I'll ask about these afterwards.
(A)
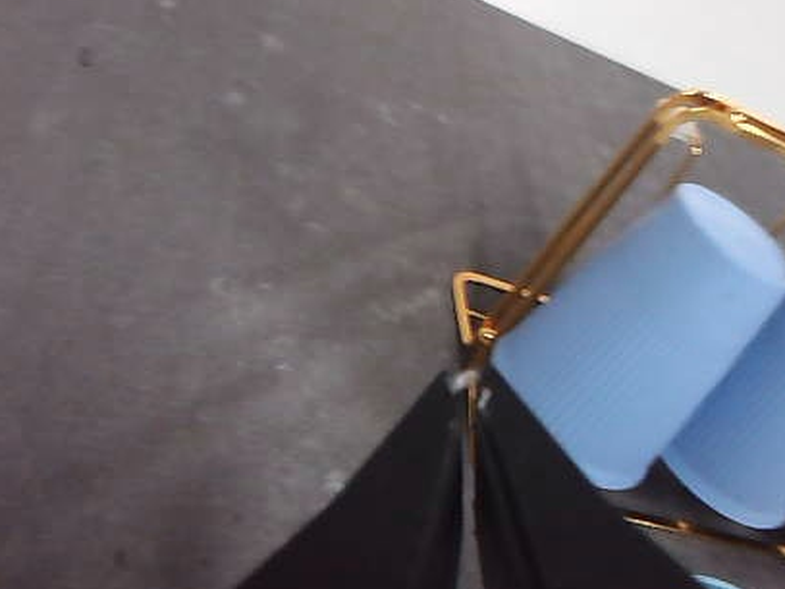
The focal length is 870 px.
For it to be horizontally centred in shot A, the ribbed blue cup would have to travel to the left.
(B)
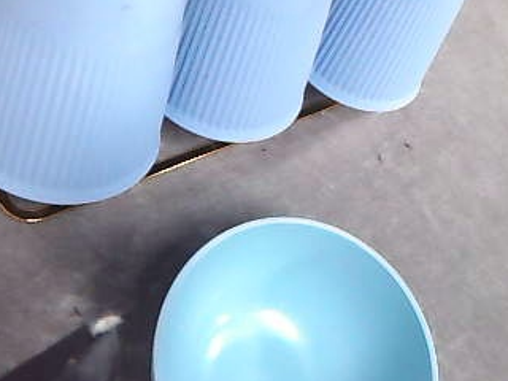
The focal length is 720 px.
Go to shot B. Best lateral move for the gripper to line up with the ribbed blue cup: left.
